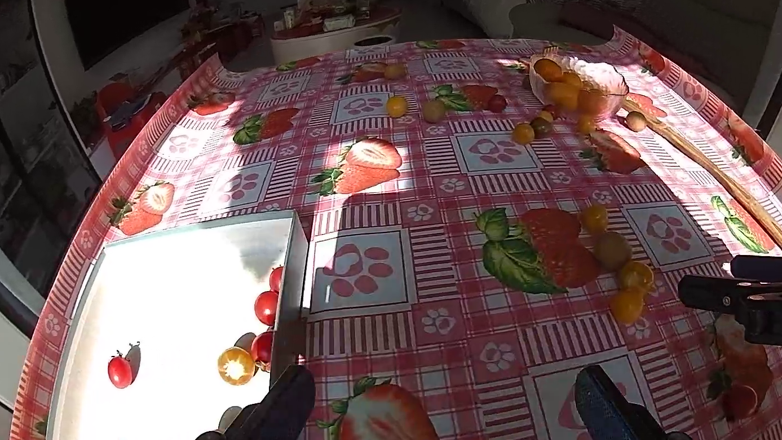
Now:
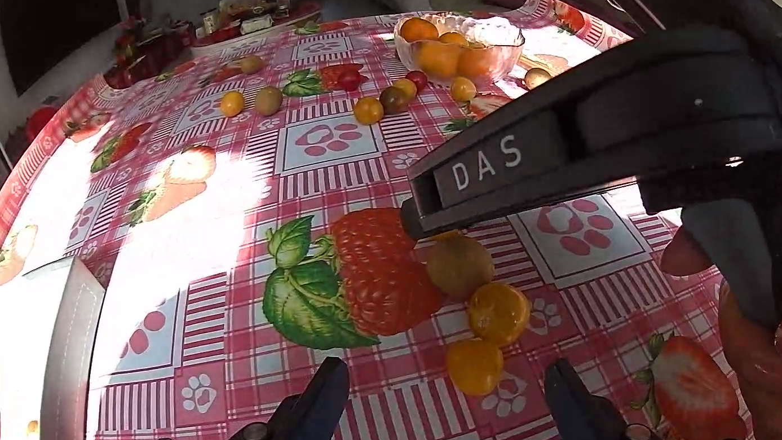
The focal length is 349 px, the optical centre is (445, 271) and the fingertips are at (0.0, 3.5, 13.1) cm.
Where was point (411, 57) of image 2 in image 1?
[544, 92]
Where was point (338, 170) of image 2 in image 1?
[513, 177]
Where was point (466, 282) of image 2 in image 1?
[619, 260]
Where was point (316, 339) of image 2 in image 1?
[527, 287]
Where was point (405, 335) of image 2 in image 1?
[581, 289]
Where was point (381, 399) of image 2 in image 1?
[573, 324]
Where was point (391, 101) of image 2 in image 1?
[540, 128]
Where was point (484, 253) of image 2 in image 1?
[627, 244]
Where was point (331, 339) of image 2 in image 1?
[538, 288]
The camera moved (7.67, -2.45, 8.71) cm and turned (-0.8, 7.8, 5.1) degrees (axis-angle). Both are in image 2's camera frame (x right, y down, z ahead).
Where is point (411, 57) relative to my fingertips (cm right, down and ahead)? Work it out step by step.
In image 1: (544, 92)
Lens distortion: too large to triangulate
Estimated depth ≈ 26.6 cm
Right of the camera ≈ -2.9 cm
Down from the camera ≈ -19.0 cm
Offset = (right, down, depth) - fingertips = (-2.9, -19.0, 26.6) - (0.0, 3.5, 13.1) = (-2.9, -22.5, 13.5) cm
Between the fingers? no
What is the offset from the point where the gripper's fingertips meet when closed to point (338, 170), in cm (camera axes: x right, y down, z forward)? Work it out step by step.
In image 1: (513, 177)
Lens distortion: too large to triangulate
Estimated depth ≈ 20.2 cm
Right of the camera ≈ -6.6 cm
Down from the camera ≈ -6.3 cm
Offset = (right, down, depth) - fingertips = (-6.6, -6.3, 20.2) - (0.0, 3.5, 13.1) = (-6.6, -9.8, 7.1) cm
Between the fingers? no
